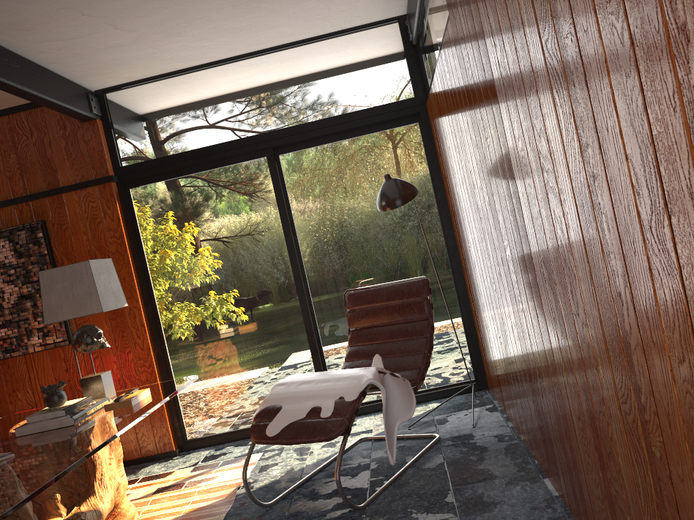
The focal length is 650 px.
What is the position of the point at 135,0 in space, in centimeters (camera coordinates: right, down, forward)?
(-106, -130, 326)

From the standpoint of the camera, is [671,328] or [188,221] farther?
[188,221]

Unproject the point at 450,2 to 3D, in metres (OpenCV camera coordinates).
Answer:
(0.41, -1.01, 2.55)

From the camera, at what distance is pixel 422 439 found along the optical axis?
11.9ft

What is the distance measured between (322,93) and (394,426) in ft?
7.63

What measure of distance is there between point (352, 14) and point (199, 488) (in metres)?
3.00

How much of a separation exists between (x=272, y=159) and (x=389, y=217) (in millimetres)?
889

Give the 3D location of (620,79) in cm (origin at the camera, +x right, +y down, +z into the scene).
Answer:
(46, -30, 108)

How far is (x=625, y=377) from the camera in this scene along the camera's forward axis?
1399 millimetres

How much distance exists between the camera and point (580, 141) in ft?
4.44

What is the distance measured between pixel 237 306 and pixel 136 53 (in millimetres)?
1744

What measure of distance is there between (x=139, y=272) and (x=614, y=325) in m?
3.71

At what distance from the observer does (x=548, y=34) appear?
4.63 ft

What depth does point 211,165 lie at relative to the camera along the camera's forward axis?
4464mm

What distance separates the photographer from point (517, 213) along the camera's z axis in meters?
2.15

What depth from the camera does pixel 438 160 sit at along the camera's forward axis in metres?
4.34

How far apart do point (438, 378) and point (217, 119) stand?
7.65ft

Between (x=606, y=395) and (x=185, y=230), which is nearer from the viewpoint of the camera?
(x=606, y=395)

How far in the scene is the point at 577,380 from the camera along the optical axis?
1840mm

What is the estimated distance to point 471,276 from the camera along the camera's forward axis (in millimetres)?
3954

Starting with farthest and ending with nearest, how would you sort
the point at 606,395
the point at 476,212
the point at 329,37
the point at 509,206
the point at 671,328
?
the point at 329,37 > the point at 476,212 > the point at 509,206 > the point at 606,395 > the point at 671,328

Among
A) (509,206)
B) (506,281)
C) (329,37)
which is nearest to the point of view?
(509,206)

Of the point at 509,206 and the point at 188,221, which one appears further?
the point at 188,221
